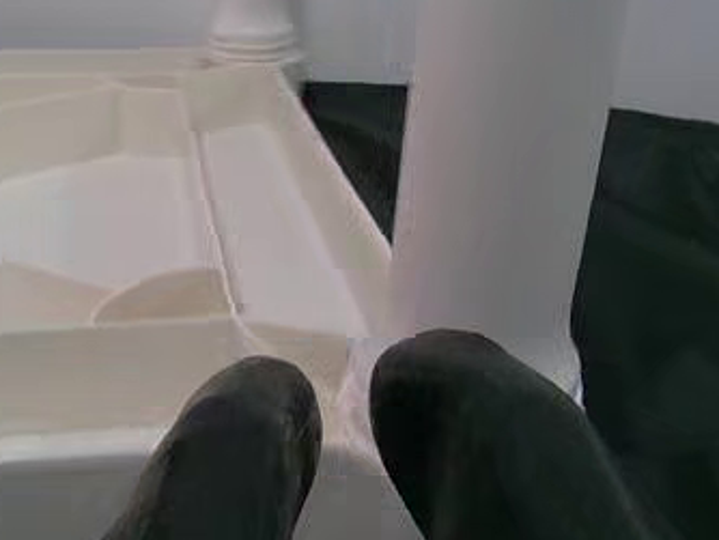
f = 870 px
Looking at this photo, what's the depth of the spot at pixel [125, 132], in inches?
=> Approximately 15.0 in.
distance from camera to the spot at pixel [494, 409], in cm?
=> Approximately 7.8 cm.
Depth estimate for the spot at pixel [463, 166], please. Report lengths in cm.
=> Approximately 15.1 cm.
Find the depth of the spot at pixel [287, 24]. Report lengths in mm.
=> Approximately 480 mm.
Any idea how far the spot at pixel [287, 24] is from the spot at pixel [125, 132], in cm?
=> Approximately 13.9 cm.
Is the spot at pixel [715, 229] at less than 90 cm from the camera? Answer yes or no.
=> Yes.
